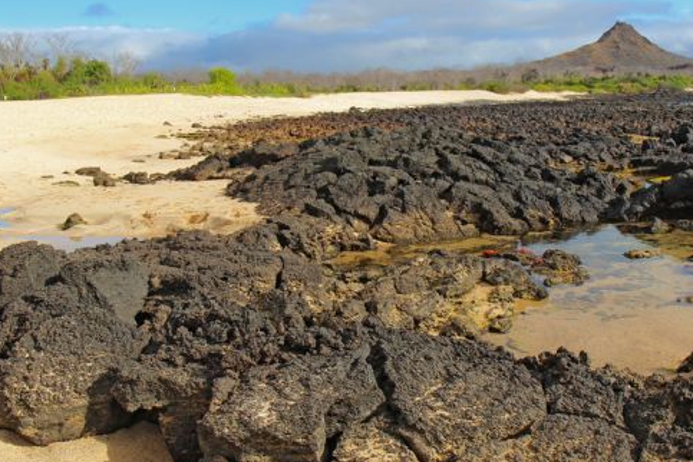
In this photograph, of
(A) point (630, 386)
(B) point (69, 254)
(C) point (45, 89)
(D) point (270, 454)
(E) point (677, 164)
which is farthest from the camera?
(C) point (45, 89)

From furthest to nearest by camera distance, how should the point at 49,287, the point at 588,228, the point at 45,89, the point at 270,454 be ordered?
the point at 45,89 > the point at 588,228 > the point at 49,287 > the point at 270,454

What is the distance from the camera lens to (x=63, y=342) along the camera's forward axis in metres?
5.07

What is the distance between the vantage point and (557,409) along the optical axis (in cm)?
424

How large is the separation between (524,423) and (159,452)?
2091mm

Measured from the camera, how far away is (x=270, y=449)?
4.07 metres

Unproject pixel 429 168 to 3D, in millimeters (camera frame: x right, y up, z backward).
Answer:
(1495, 1120, -14304)

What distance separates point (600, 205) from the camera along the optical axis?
13.7 metres

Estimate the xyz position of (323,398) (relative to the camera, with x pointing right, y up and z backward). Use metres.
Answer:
(-0.12, -0.88, -4.25)

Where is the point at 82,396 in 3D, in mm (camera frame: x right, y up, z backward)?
(-1549, -974, -4839)

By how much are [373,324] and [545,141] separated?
18.2 metres

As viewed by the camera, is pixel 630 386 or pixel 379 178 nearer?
pixel 630 386

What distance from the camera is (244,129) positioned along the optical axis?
1182 inches

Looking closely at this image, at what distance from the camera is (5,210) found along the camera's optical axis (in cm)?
1383

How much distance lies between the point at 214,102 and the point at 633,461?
127 ft

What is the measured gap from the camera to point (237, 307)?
5.43 metres

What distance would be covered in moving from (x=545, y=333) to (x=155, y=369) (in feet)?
13.0

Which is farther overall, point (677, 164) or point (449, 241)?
point (677, 164)

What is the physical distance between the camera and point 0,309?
585 cm

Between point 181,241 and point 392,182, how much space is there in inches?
201

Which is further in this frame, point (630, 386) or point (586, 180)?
point (586, 180)

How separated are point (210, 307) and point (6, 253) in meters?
2.35

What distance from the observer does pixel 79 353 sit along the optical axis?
5041 millimetres
